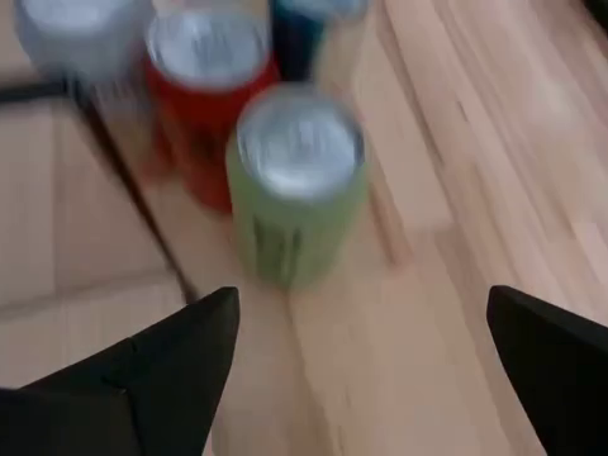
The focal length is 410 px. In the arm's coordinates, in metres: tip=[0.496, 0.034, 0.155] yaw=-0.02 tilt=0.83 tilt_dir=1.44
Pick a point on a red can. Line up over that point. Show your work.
Red can: pixel (210, 67)
Going straight down, the gripper lands at: (316, 375)
Gap right in the image ~ -0.061 m
Gap up in the image ~ 0.115 m
Image right, in the arm's axes = (cos(yaw), sin(yaw)) = (cos(-0.02), sin(-0.02)) = (1.000, -0.020)
Image up, in the arm's axes = (-sin(yaw), cos(yaw)) = (0.020, 1.000)
Move = gap right * image right + gap up * image up = -0.061 * (1.000, -0.020) + 0.115 * (0.020, 1.000) = (-0.059, 0.116) m
Target = tip + move = (0.496, 0.034) + (-0.059, 0.116) = (0.437, 0.150) m
Length of the move = sqrt((-0.059)**2 + 0.116**2) = 0.130 m
Lined up before moving (within 0.02 m)? 0.130 >= 0.02, so no
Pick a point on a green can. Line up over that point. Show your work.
Green can: pixel (295, 157)
Going straight down, the gripper lands at: (316, 375)
Gap right in the image ~ -0.021 m
Gap up in the image ~ 0.070 m
Image right, in the arm's axes = (cos(yaw), sin(yaw)) = (cos(-0.02), sin(-0.02)) = (1.000, -0.020)
Image up, in the arm's axes = (-sin(yaw), cos(yaw)) = (0.020, 1.000)
Move = gap right * image right + gap up * image up = -0.021 * (1.000, -0.020) + 0.070 * (0.020, 1.000) = (-0.020, 0.070) m
Target = tip + move = (0.496, 0.034) + (-0.020, 0.070) = (0.476, 0.104) m
Length of the move = sqrt((-0.020)**2 + 0.070**2) = 0.073 m
Lined up before moving (within 0.02 m)? 0.073 >= 0.02, so no
